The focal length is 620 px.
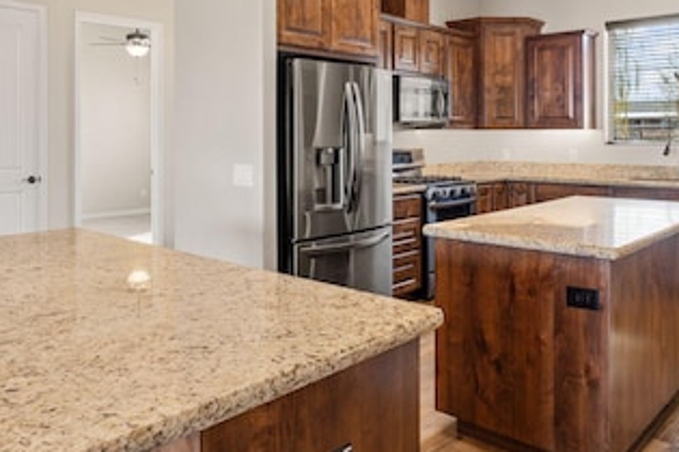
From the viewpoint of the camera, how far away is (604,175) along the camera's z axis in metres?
5.52

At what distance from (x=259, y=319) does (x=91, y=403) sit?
440mm

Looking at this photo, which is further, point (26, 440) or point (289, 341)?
point (289, 341)

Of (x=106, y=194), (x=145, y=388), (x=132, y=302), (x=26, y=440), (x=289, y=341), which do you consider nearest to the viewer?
(x=26, y=440)

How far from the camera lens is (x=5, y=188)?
5104 mm

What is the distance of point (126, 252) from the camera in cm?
203

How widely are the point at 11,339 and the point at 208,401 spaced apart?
52 cm

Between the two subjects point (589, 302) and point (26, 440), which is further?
point (589, 302)

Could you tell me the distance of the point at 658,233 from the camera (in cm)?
244

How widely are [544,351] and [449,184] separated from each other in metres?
2.56

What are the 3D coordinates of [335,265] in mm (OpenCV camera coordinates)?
(-20, 218, 3791)

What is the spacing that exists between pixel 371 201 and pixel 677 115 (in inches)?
123

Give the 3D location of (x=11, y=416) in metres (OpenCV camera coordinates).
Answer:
(-0.43, 0.25, 0.88)

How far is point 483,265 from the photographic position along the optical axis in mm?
2579

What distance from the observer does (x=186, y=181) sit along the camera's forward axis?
3.85 meters

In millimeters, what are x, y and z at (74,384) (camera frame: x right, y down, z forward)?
(-398, 231, 992)

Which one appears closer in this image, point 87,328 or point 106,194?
point 87,328

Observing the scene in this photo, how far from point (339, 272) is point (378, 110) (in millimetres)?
1077

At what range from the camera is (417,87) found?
16.6ft

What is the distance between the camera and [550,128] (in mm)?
5726

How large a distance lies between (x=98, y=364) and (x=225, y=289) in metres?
0.52

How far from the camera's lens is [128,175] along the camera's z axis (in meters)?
9.79

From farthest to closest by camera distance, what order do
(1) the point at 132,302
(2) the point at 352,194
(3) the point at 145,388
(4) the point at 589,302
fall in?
(2) the point at 352,194
(4) the point at 589,302
(1) the point at 132,302
(3) the point at 145,388
